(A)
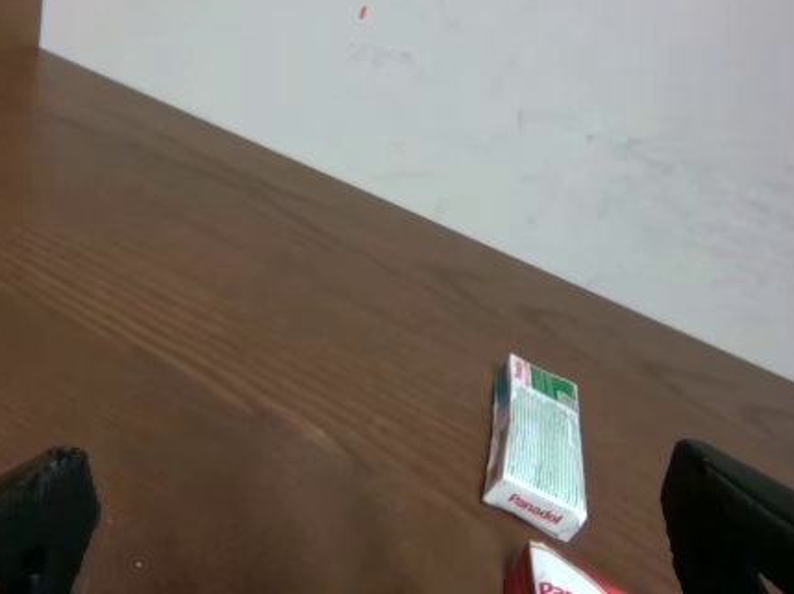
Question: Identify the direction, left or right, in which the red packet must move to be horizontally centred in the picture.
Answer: left

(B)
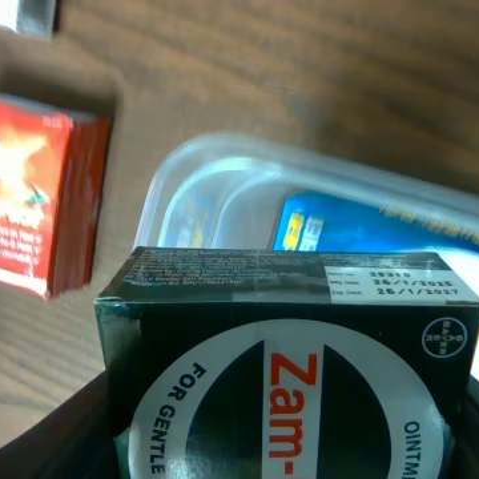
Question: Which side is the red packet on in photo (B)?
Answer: left

